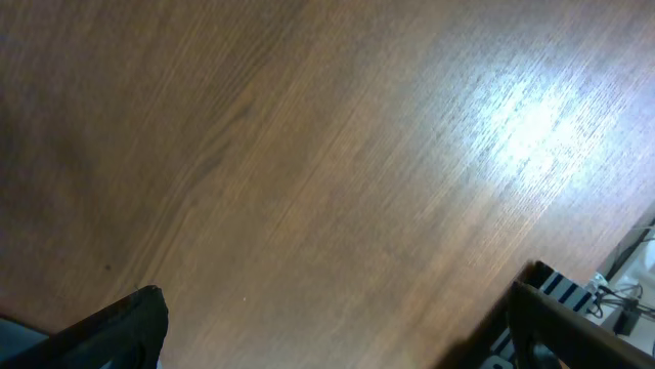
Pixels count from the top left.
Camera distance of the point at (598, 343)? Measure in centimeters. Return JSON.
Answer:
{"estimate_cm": 6.3}
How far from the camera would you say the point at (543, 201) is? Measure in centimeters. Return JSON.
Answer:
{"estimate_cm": 31.9}
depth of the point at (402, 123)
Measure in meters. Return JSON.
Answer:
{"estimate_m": 0.292}
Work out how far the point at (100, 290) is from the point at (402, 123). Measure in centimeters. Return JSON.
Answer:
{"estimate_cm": 32.2}
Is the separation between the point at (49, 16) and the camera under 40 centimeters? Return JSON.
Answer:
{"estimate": true}
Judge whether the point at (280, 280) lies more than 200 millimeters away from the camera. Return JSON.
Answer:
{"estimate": true}
